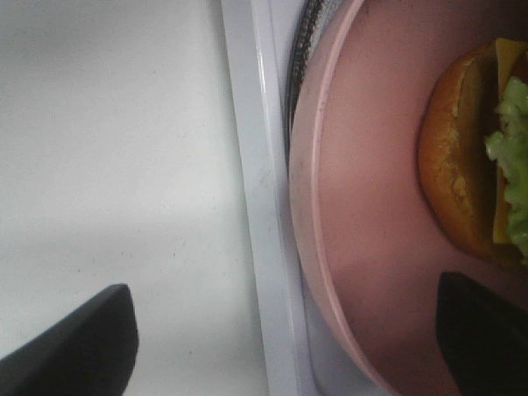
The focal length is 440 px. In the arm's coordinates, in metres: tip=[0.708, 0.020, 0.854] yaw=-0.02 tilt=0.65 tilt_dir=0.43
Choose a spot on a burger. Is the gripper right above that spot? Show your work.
Burger: pixel (481, 180)
Going straight down, the gripper lands at: (159, 248)
Offset right in the picture ≈ 0.106 m
Offset up in the picture ≈ 0.032 m
Picture right, in the arm's axes = (cos(yaw), sin(yaw)) = (cos(-0.02), sin(-0.02)) = (1.000, -0.020)
Picture up, in the arm's axes = (-sin(yaw), cos(yaw)) = (0.020, 1.000)
Move = offset right * picture right + offset up * picture up = 0.106 * (1.000, -0.020) + 0.032 * (0.020, 1.000) = (0.107, 0.030) m
New position = tip + move = (0.708, 0.020) + (0.107, 0.030) = (0.815, 0.050) m
Length of the move = sqrt(0.107^2 + 0.030^2) = 0.111 m
Lined up (within 0.02 m)? 0.111 >= 0.02, so no
